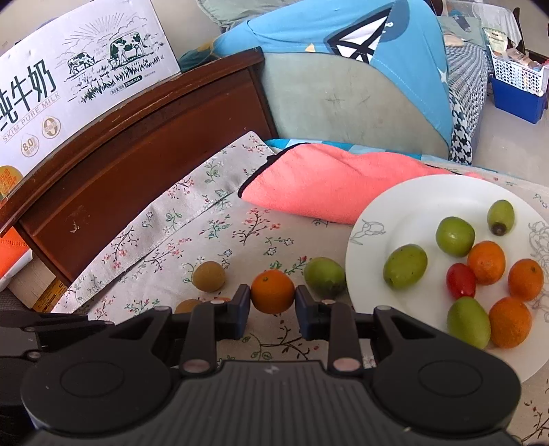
> Report the depth value at pixel [423, 122]. (in cm)
Roughly 27.2 centimetres from the viewpoint.
> If you stretched a string from pixel [83, 90] straight to pixel [156, 302], how long would it be? (in cm)
31.9 centimetres
> Give me the direct distance from pixel [161, 105] to pixel [153, 230]. (in cm)
Roughly 17.1 centimetres.
> Is pixel [277, 319] more remote from the camera than pixel [83, 90]? True or false?
False
> Work out how far pixel [277, 319] is from pixel [171, 230]. (in cm)
Looks like 21.3 centimetres.
> Determine whether pixel [156, 302] is located at a distance greater than 14 centimetres from the camera. True or false?
True
> Less than 20 centimetres between the lens and pixel [171, 230]? True or false?
False
> Given 10 centimetres, is pixel [161, 105] nearer the camera than that? True or false?
False
